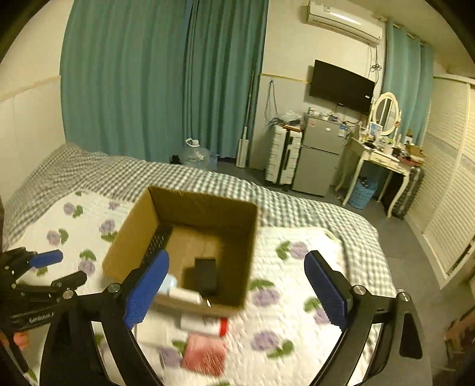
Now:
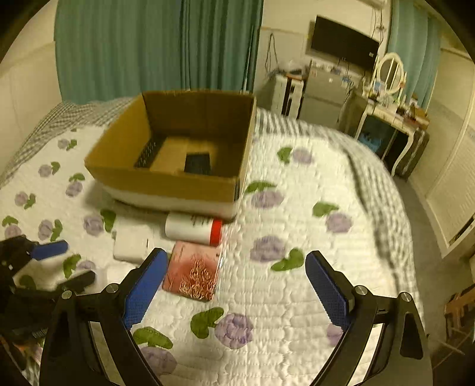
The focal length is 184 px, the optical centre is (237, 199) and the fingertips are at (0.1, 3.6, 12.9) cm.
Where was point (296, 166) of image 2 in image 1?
[293, 262]
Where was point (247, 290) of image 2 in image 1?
[248, 372]
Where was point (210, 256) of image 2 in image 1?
[219, 347]
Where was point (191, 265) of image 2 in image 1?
[204, 354]
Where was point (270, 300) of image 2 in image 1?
[265, 378]
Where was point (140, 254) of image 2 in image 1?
[160, 343]
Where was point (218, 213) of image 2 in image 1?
[225, 315]
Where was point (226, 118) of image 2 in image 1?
[230, 219]
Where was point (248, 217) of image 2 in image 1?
[249, 314]
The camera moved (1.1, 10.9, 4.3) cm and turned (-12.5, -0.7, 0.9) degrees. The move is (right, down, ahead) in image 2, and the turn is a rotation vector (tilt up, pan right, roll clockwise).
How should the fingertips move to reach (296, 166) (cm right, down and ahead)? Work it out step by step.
In image 1: (293, 262)
Lens distortion: too large to triangulate
Depth ≈ 32.1 cm
Right of the camera ≈ 11.0 cm
Down from the camera ≈ -6.0 cm
Offset = (right, down, depth) − fingertips = (11.0, -6.0, 32.1) − (0.1, 3.6, 12.9) = (10.9, -9.6, 19.2) cm
If I closed now, would that point be between the fingertips? no
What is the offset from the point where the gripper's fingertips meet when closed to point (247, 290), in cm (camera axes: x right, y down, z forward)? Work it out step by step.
In image 1: (248, 372)
Lens distortion: too large to triangulate
Depth ≈ 19.5 cm
Right of the camera ≈ 1.2 cm
Down from the camera ≈ 10.7 cm
Offset = (right, down, depth) − fingertips = (1.2, 10.7, 19.5) − (0.1, 3.6, 12.9) = (1.1, 7.1, 6.6) cm
If I closed now, would that point be between the fingertips? no
